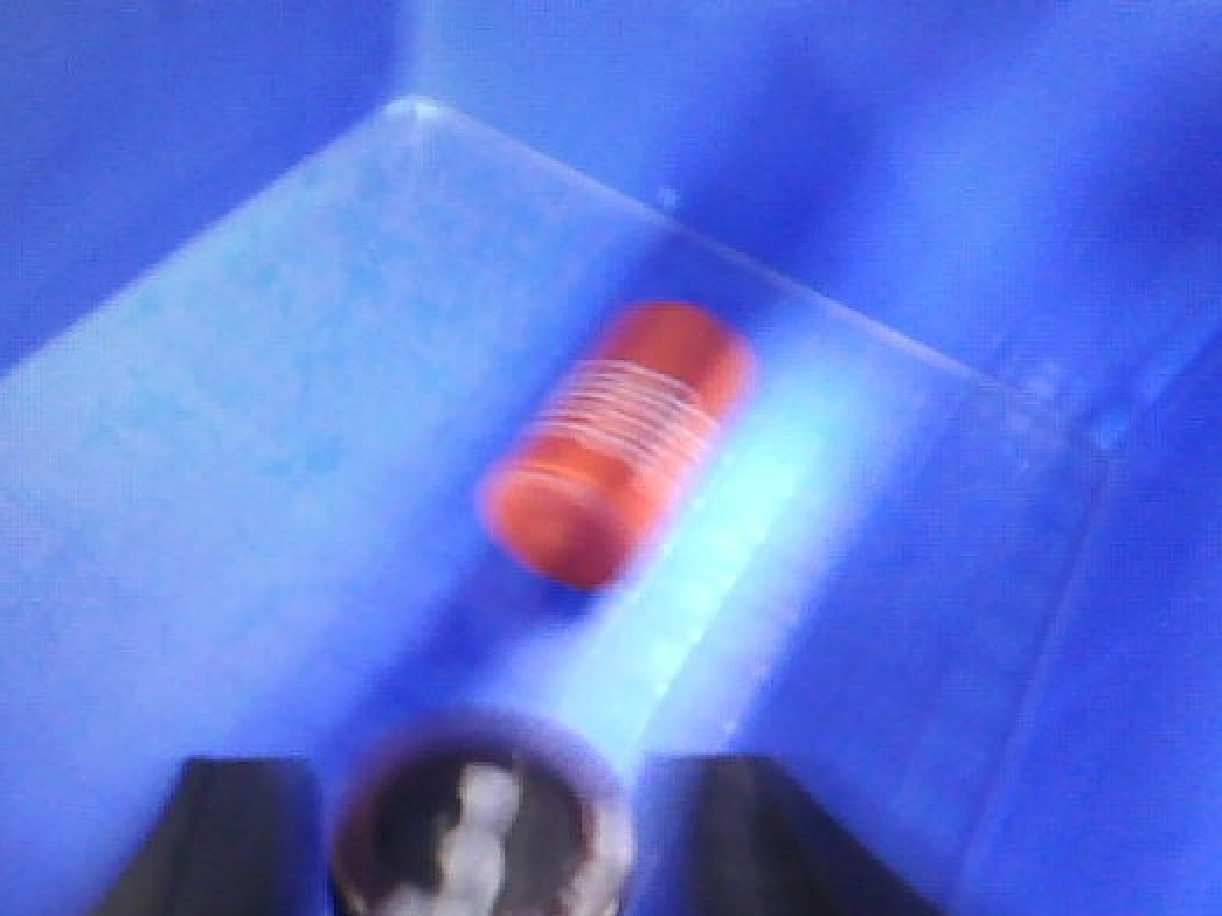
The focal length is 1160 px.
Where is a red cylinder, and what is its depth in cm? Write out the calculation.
Location: (618, 438)
Endpoints: (557, 391), (680, 487)
Size in pixels = sqrt((680 - 557)**2 + (487 - 391)**2) = 156 px
Physical size ~ 4.5 cm
Distance = focal length * physical size / size in pixels = 1160 * 4.5 / 156 = 33.5 cm
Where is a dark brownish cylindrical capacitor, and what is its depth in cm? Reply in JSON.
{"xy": [482, 903], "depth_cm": 11.3}
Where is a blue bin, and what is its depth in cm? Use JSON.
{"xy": [148, 540], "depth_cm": 33.2}
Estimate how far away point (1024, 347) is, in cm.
39.8
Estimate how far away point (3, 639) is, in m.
0.307
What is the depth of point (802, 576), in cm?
35.6
